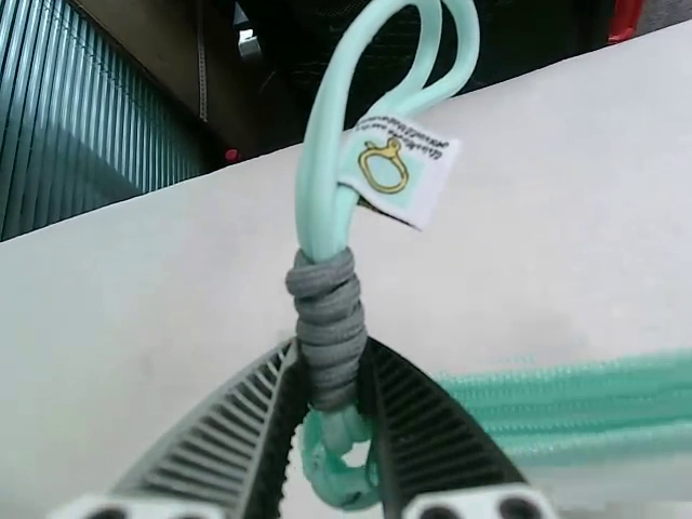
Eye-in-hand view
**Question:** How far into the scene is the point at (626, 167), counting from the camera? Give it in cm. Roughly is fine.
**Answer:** 34 cm.

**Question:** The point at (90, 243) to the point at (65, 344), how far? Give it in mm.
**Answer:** 88 mm.

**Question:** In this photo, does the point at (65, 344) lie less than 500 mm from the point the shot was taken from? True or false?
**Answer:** True.

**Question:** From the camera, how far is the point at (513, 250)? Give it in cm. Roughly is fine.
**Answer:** 34 cm.

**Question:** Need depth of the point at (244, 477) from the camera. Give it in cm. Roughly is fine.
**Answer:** 8 cm.

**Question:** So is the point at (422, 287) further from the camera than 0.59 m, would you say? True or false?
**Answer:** False.

